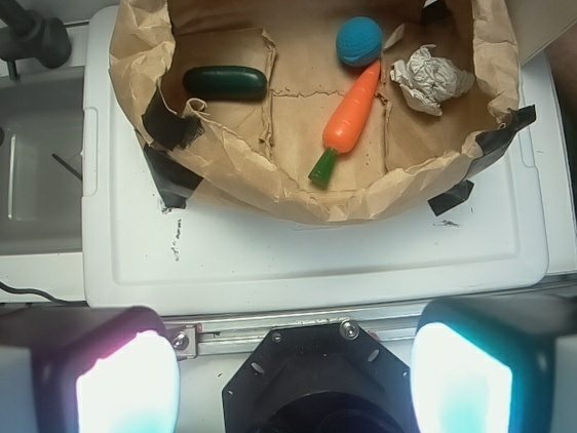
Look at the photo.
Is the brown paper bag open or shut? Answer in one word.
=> Open
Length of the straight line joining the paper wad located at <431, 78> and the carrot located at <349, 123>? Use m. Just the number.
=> 0.070
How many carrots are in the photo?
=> Just one
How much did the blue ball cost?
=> The photo can't show what the blue ball cost.
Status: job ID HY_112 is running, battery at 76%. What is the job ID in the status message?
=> HY_112
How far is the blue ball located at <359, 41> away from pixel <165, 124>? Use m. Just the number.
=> 0.175
